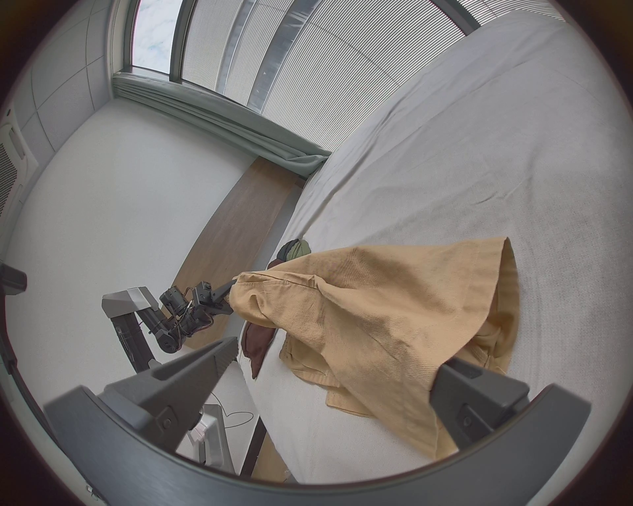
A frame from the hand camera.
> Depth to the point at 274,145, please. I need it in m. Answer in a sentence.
Seen from the camera, the point at 274,145 lies at a depth of 1.142 m.
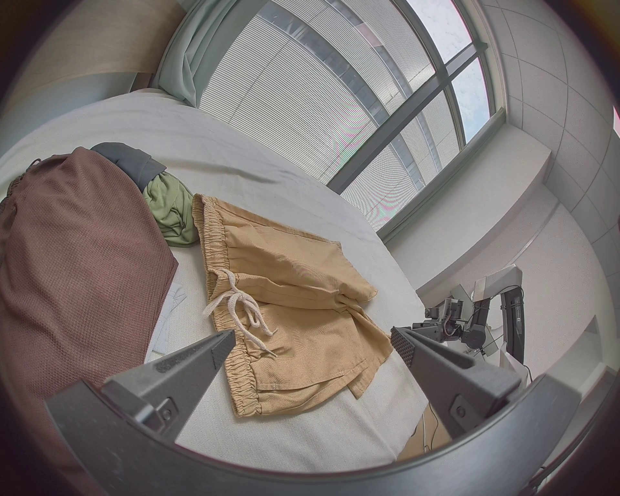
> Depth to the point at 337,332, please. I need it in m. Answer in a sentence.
Seen from the camera, the point at 337,332 lies at a depth of 0.303 m.
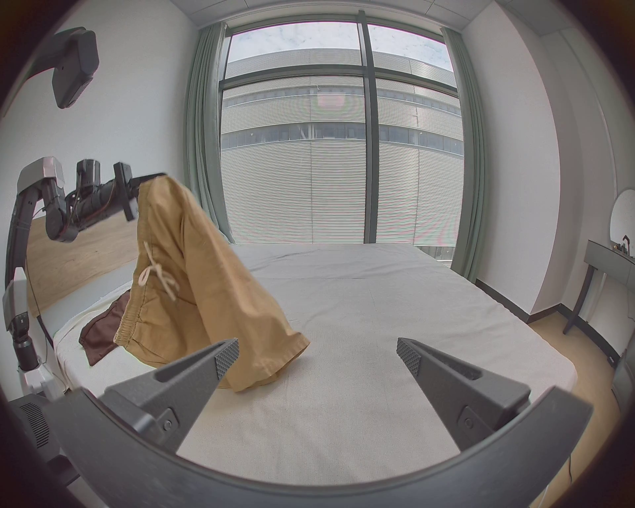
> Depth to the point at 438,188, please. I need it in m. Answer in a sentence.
Seen from the camera, the point at 438,188 lies at a depth of 1.293 m.
